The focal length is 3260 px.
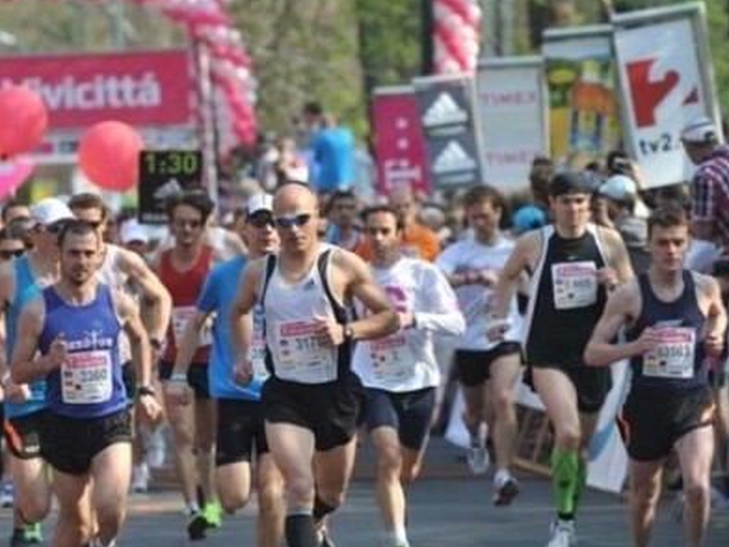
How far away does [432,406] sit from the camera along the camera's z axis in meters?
16.8

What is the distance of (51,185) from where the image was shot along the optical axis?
73.4 metres

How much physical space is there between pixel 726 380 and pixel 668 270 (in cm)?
476

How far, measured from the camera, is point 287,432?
13784 mm

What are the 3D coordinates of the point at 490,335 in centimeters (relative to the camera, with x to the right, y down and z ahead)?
(66, 33, 1701)

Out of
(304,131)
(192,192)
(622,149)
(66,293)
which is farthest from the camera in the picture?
(304,131)

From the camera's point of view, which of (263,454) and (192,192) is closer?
(263,454)

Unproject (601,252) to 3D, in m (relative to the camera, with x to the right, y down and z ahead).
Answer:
(1.21, -0.11, 16.59)

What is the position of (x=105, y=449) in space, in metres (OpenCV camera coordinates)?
(-1.08, 0.73, 13.52)

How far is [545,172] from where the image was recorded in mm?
20424

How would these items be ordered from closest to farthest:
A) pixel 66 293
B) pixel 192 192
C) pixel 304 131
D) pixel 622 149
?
1. pixel 66 293
2. pixel 192 192
3. pixel 622 149
4. pixel 304 131

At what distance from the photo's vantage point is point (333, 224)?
73.2ft

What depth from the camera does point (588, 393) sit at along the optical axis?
16.8 metres

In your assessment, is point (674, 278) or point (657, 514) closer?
point (674, 278)

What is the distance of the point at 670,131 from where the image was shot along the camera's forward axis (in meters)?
22.1

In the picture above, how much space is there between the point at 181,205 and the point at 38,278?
361cm

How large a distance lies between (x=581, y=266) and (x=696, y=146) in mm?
2879

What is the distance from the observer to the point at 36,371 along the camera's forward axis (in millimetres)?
13444

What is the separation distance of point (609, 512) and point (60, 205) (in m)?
5.61

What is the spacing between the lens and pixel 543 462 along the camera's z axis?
23.3m

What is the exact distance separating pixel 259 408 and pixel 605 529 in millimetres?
3232

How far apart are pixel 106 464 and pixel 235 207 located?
15052mm

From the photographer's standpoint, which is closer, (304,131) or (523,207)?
(523,207)
